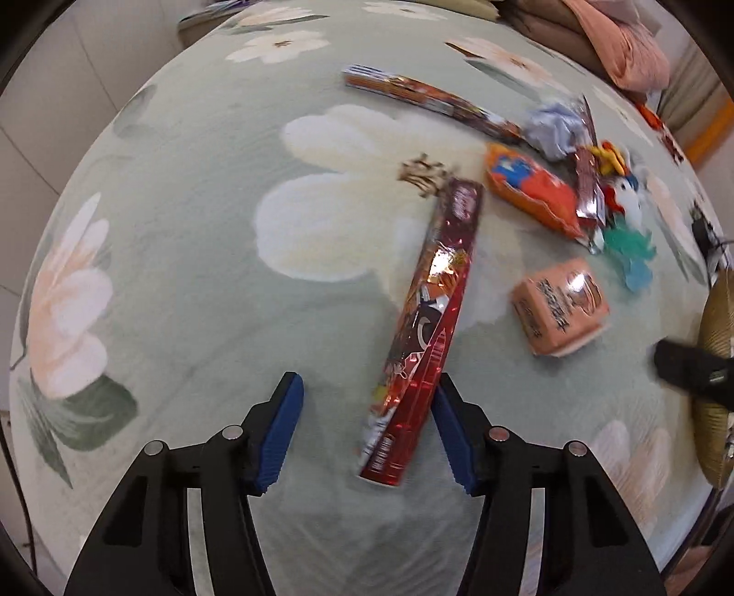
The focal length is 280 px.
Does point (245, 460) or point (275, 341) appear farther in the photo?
point (275, 341)

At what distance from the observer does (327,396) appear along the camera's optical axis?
0.118 metres

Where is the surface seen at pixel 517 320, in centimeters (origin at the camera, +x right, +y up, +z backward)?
(8.1, -0.7, -13.4)

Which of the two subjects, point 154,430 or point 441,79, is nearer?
point 154,430

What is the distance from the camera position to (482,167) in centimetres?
16.5

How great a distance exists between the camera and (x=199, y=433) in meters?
0.108

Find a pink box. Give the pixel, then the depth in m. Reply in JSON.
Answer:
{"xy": [560, 307], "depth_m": 0.115}

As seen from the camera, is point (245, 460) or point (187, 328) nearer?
point (245, 460)

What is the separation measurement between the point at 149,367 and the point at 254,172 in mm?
130

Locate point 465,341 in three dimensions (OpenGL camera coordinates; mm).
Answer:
(49, -17, -129)

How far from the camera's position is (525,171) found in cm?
14.0

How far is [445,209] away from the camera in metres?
0.131

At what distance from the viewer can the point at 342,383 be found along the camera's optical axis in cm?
12.0

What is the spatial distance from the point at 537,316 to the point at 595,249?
97 mm

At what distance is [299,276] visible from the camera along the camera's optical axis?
134 millimetres

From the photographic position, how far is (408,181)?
0.512 ft

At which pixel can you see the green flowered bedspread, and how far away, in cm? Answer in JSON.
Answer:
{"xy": [184, 257], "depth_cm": 13.3}

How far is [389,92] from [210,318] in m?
0.211

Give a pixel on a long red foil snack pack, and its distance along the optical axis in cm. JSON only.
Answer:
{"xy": [431, 317], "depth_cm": 11.5}

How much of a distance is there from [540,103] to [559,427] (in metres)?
0.340
